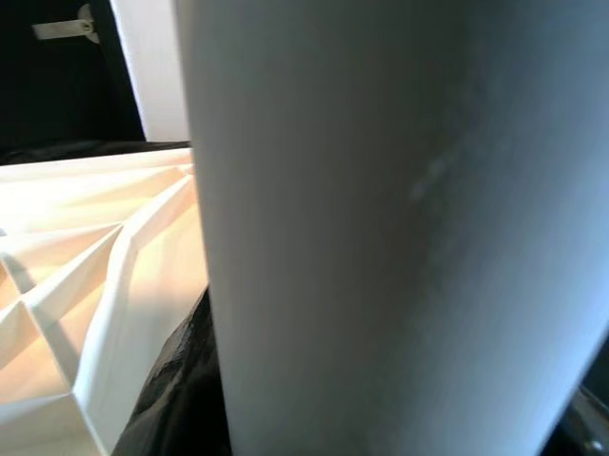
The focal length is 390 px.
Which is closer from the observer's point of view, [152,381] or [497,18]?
[497,18]

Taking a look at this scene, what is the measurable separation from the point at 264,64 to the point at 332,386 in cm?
4.9

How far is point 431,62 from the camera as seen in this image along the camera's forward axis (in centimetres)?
4.4

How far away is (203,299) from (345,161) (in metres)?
0.04

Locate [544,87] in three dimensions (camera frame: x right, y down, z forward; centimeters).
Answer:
(2.8, -1.6, 4.4)

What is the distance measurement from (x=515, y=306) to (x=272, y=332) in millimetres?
36

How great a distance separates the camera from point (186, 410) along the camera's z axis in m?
0.06

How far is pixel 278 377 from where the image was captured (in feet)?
0.20

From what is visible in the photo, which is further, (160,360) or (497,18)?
(160,360)

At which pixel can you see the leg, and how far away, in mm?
[380, 237], 51 mm

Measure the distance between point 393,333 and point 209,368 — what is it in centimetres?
3.2

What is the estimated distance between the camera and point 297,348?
6.0 cm

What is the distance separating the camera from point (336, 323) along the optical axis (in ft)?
0.19

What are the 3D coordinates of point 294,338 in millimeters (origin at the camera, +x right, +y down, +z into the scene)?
(-2, 18, 59)

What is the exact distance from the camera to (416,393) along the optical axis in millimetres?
60

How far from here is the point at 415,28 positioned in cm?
4.3

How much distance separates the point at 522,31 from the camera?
0.04 meters
